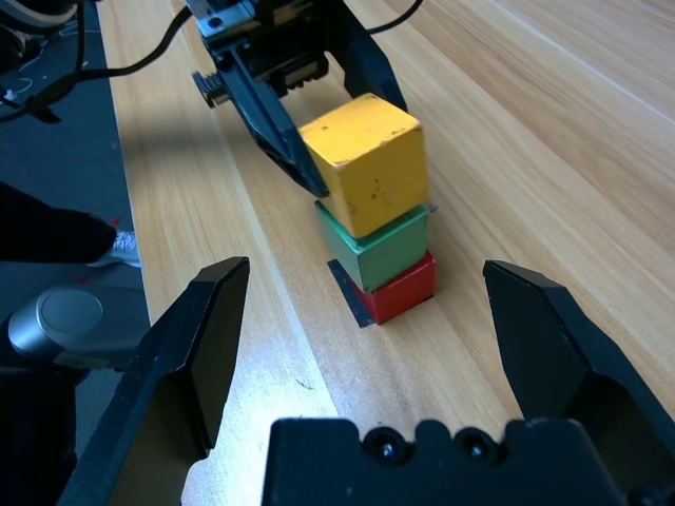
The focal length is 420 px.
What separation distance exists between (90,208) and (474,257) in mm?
1402

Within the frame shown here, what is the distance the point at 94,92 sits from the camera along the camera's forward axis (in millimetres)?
1752

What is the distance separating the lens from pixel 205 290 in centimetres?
10.0

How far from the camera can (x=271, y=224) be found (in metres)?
0.306

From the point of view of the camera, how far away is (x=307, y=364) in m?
0.243

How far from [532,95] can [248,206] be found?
248 mm

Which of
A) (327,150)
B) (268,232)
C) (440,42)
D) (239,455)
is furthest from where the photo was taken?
(440,42)

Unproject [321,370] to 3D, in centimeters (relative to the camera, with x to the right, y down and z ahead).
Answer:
(-0.6, 6.8, 24.0)

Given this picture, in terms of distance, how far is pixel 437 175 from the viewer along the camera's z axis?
1.010 feet

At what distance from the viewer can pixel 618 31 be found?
1.203 feet

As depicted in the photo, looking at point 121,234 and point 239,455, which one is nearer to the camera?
point 239,455

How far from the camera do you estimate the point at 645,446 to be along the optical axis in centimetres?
7.1

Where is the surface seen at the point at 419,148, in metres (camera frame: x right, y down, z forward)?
(0.036, -0.043, 0.170)

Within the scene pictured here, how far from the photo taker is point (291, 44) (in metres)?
0.207

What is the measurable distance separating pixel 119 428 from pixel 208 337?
0.088 ft

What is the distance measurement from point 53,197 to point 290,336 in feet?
4.928

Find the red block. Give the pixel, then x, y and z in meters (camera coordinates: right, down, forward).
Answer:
[406,293], at (0.042, 0.023, 0.234)

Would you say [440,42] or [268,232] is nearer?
[268,232]
